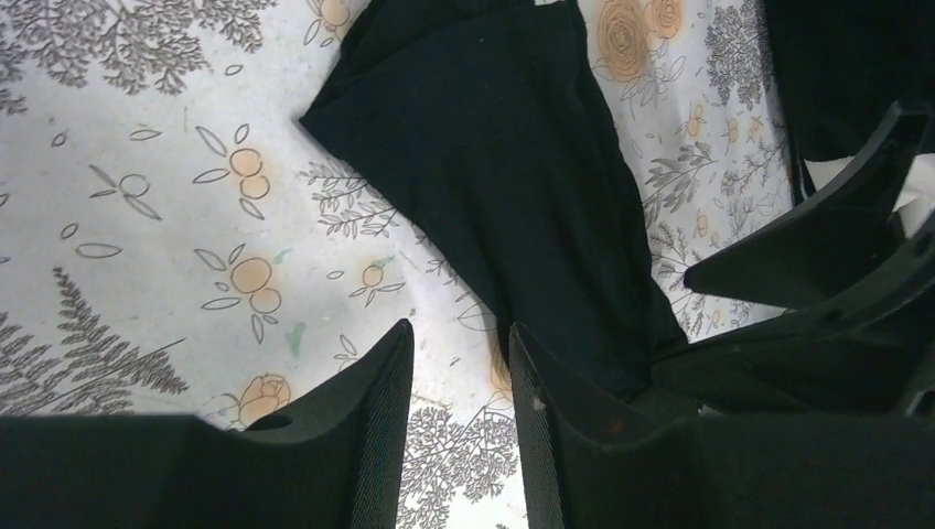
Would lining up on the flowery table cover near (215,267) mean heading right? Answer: no
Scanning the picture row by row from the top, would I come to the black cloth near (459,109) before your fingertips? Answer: yes
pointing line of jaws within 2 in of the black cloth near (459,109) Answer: yes
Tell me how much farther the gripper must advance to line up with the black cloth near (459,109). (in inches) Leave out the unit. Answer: 3.6
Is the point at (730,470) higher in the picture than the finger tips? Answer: no
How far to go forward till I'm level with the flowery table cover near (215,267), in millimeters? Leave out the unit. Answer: 16
